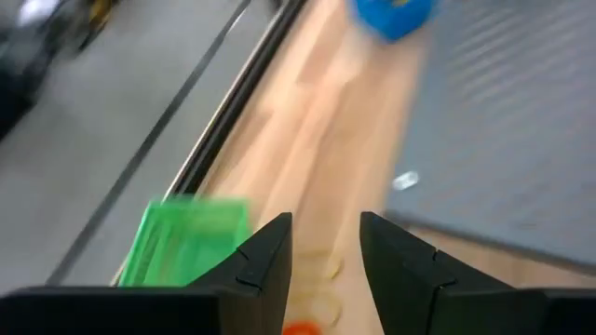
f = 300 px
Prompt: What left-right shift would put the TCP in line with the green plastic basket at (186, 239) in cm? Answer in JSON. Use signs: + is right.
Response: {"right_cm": -13.9}

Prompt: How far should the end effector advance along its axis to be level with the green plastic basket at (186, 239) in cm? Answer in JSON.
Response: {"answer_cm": 19.5}

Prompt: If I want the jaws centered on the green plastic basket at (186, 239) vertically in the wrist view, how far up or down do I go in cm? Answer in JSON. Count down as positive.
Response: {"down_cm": 13.4}

